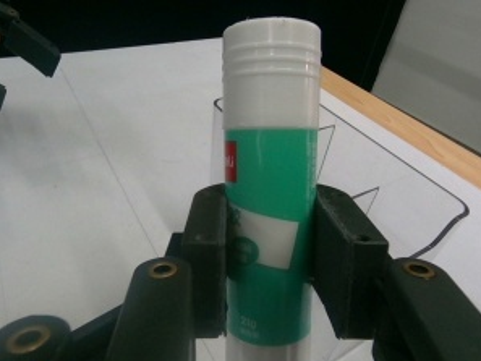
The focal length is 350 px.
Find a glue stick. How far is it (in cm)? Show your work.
Position in the image: (272, 52)
Endpoints: (230, 203), (313, 203)
Apparent span = 313 - 230 = 83 px
Actual span: about 2.1 cm
Distance from the camera = focal length * actual span / apparent span = 350 * 2.1 / 83 = 8.9 cm
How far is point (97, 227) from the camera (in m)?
0.26
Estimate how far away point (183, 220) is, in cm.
26.8
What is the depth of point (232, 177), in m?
0.09
